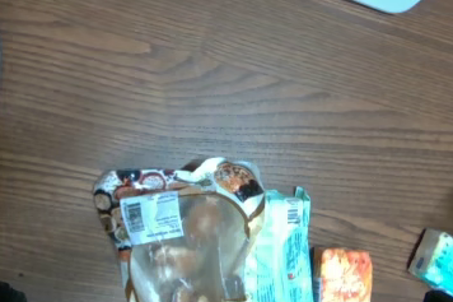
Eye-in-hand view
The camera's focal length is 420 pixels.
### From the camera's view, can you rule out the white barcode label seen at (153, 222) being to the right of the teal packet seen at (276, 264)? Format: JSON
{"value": "yes"}

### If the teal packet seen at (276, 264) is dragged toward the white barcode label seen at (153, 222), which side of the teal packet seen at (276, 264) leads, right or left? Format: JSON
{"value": "left"}

